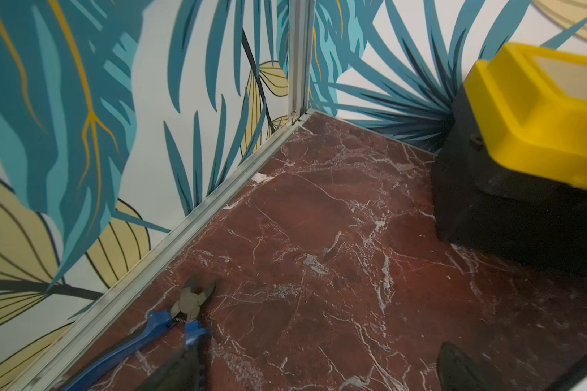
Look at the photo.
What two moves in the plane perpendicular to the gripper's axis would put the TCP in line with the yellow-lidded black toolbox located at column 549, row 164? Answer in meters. right by 0.191 m, then up by 0.033 m
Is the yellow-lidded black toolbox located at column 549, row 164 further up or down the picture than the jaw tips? up
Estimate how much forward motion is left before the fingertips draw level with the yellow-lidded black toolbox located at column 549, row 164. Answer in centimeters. around 13.3 cm
